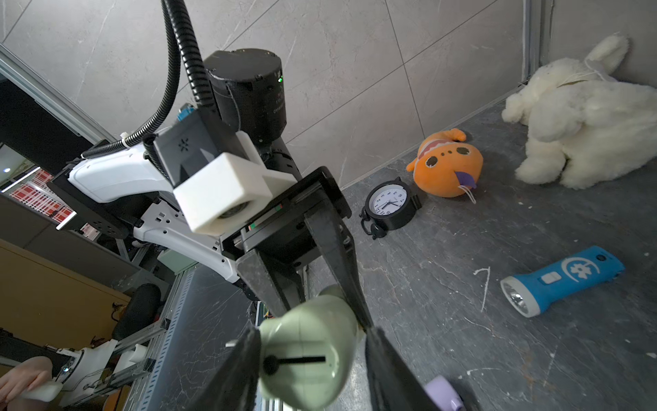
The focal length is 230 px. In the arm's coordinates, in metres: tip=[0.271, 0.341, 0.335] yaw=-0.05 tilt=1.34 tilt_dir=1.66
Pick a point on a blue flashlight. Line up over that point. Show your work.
Blue flashlight: at (535, 290)
Where the gripper would land: (318, 337)
Gap right in the picture ≈ 0.156 m
Gap up in the picture ≈ 0.112 m
Picture right, in the arm's axes = (cos(yaw), sin(yaw)) = (cos(-0.05), sin(-0.05)) = (0.999, -0.050)
Picture up, in the arm's axes = (-sin(yaw), cos(yaw)) = (0.050, 0.999)
Move = gap right × picture right + gap up × picture up = 0.156 × (0.999, -0.050) + 0.112 × (0.050, 0.999) = (0.161, 0.104) m
Target = tip + move = (0.271, 0.341) + (0.161, 0.104) = (0.432, 0.445) m
Distance to move = √(0.161² + 0.104²) = 0.192 m
Already lined up (within 0.02 m)? 0.192 ≥ 0.02, so no
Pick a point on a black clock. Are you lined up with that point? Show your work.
Black clock: at (391, 207)
Where the gripper would land: (318, 337)
Gap right in the picture ≈ 0.023 m
Gap up in the picture ≈ 0.334 m
Picture right, in the arm's axes = (cos(yaw), sin(yaw)) = (cos(-0.05), sin(-0.05)) = (0.999, -0.050)
Picture up, in the arm's axes = (-sin(yaw), cos(yaw)) = (0.050, 0.999)
Move = gap right × picture right + gap up × picture up = 0.023 × (0.999, -0.050) + 0.334 × (0.050, 0.999) = (0.040, 0.333) m
Target = tip + move = (0.271, 0.341) + (0.040, 0.333) = (0.311, 0.674) m
Distance to move = √(0.040² + 0.333²) = 0.335 m
Lined up (within 0.02 m)? 0.335 ≥ 0.02, so no
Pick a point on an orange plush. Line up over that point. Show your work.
Orange plush: at (446, 167)
Where the gripper would land: (318, 337)
Gap right in the picture ≈ 0.138 m
Gap up in the picture ≈ 0.318 m
Picture right, in the arm's axes = (cos(yaw), sin(yaw)) = (cos(-0.05), sin(-0.05)) = (0.999, -0.050)
Picture up, in the arm's axes = (-sin(yaw), cos(yaw)) = (0.050, 0.999)
Move = gap right × picture right + gap up × picture up = 0.138 × (0.999, -0.050) + 0.318 × (0.050, 0.999) = (0.154, 0.311) m
Target = tip + move = (0.271, 0.341) + (0.154, 0.311) = (0.425, 0.652) m
Distance to move = √(0.154² + 0.311²) = 0.347 m
Already lined up (within 0.02 m)? 0.347 ≥ 0.02, so no
